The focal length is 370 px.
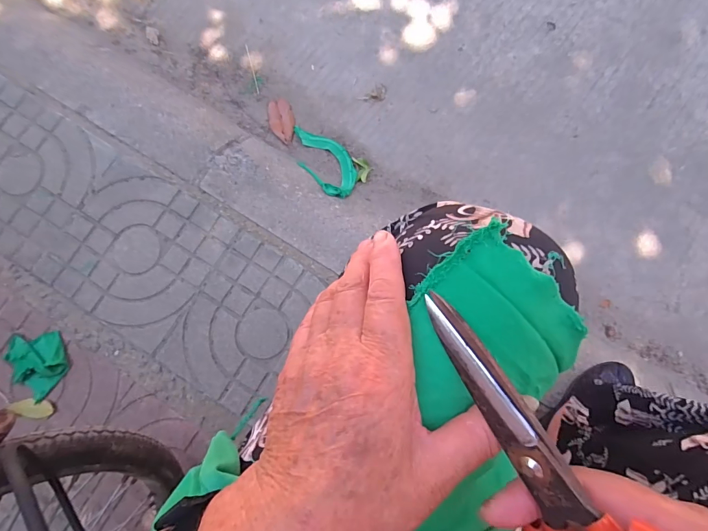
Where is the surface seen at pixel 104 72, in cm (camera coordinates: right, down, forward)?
(-50.5, -39.1, 74.3)

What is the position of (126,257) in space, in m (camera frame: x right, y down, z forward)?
(-0.437, -0.016, 0.706)

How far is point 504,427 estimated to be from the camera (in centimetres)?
16.7

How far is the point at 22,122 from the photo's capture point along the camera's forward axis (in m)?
0.733

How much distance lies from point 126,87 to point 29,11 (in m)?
0.325

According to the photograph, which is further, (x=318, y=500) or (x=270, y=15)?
(x=270, y=15)

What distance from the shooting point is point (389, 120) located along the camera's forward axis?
0.820 metres

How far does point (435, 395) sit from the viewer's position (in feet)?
0.602

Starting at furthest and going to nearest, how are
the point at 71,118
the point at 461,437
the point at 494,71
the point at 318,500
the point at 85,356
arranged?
1. the point at 494,71
2. the point at 71,118
3. the point at 85,356
4. the point at 461,437
5. the point at 318,500

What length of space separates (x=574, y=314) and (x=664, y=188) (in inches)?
33.29

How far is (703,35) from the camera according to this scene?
81.8 cm

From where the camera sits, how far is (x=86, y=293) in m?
0.690

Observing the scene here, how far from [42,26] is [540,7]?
1104 mm

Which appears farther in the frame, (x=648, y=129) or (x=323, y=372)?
(x=648, y=129)

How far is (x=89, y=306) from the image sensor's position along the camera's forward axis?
2.243 ft

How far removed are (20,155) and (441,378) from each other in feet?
3.025

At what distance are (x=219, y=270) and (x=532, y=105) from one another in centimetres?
76.0

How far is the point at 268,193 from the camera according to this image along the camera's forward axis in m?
0.722

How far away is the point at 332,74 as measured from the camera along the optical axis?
835 mm

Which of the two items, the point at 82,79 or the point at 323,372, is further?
the point at 82,79

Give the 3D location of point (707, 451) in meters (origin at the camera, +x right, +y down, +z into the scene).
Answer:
(0.325, 0.172, 0.339)

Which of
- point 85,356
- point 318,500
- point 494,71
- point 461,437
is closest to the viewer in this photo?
point 318,500

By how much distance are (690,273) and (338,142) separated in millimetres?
792
